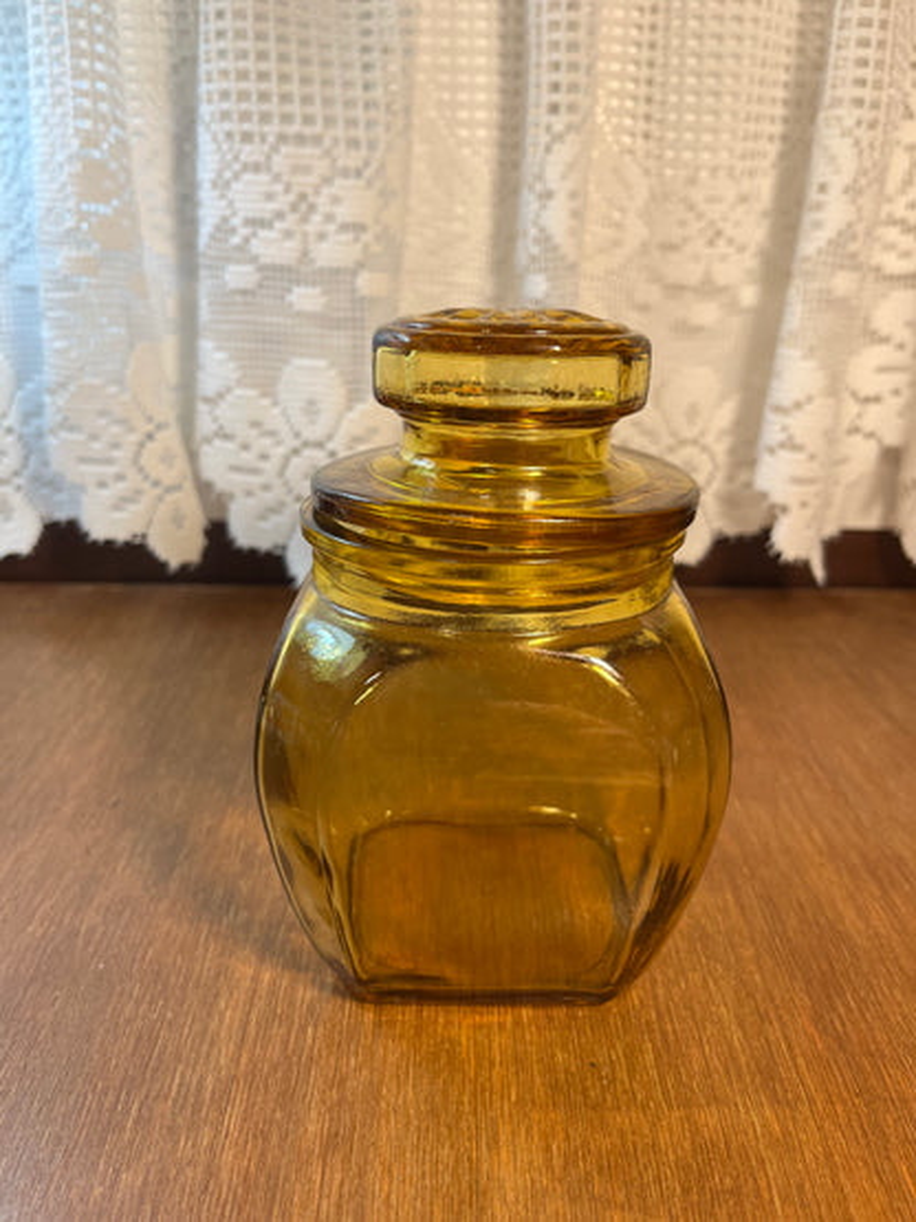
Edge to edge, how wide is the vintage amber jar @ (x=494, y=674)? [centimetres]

Measured across, the vintage amber jar @ (x=494, y=674) comes to 11.0 cm.

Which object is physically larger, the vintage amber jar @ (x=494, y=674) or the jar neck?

Looking at the jar neck and the vintage amber jar @ (x=494, y=674), the one that is larger in reality is the vintage amber jar.

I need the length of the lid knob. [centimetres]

The longest side of the lid knob is approximately 6.6 cm.

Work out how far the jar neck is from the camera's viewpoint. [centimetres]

The camera is separated from the jar neck by 37.4 cm.

